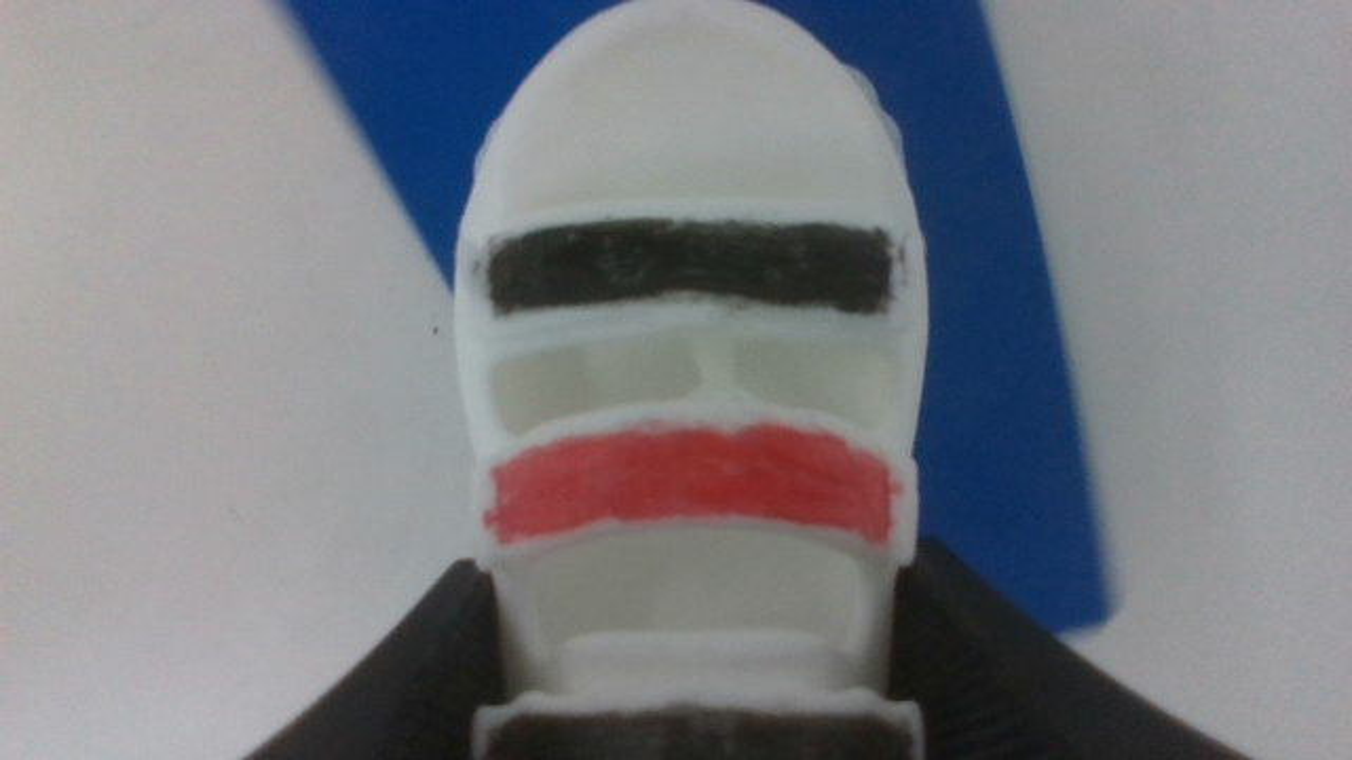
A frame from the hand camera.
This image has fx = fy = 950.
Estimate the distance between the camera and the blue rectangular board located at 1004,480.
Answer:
19.4 cm
